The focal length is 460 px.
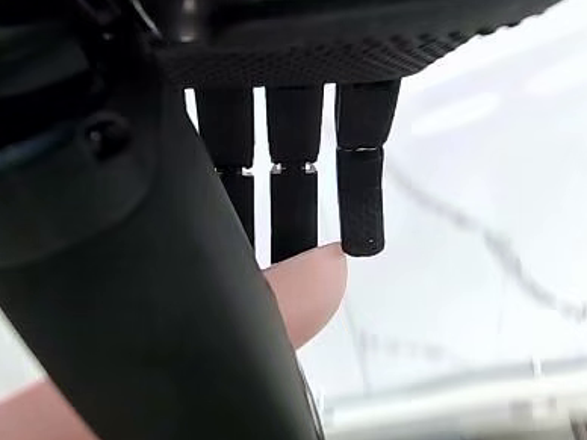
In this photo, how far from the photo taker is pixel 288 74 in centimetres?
8.6

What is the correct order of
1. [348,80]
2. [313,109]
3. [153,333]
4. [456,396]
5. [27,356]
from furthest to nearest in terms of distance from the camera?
[27,356] > [456,396] > [313,109] > [348,80] > [153,333]

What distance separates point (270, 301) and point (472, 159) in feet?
1.424

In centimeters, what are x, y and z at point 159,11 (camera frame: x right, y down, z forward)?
(-1.5, -2.3, 5.0)

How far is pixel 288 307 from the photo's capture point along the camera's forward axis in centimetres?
11.9

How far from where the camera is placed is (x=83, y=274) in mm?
53

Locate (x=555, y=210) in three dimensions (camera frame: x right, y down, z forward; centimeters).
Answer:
(24.0, -0.8, 42.7)

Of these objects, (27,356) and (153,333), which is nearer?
(153,333)

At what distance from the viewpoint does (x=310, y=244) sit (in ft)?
0.490

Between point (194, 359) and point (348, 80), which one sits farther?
point (348, 80)

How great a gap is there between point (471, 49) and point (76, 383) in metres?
0.504

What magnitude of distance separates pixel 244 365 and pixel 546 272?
42.8 centimetres

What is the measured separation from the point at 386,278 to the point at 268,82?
0.411 metres

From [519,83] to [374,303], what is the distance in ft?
0.852

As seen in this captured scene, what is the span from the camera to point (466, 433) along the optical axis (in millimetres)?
295

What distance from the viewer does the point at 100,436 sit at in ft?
0.211

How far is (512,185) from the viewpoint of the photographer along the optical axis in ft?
1.454

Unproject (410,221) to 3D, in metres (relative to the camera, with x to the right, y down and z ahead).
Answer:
(0.120, 0.002, 0.473)

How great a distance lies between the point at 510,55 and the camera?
46.0 cm

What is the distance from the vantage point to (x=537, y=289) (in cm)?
42.3

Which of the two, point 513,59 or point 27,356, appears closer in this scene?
point 513,59

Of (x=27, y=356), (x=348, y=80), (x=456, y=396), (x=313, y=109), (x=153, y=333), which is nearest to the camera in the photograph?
(x=153, y=333)

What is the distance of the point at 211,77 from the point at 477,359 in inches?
16.80
